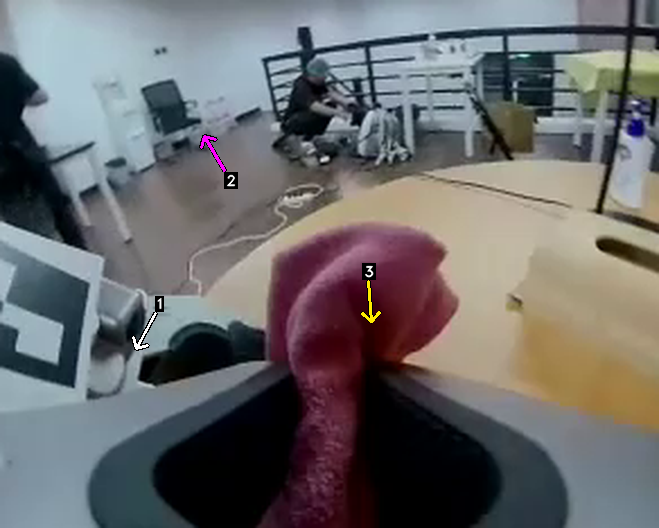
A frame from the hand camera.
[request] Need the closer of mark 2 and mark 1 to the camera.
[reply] mark 1
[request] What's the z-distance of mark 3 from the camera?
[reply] 103mm
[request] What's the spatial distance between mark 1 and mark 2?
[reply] 4707mm
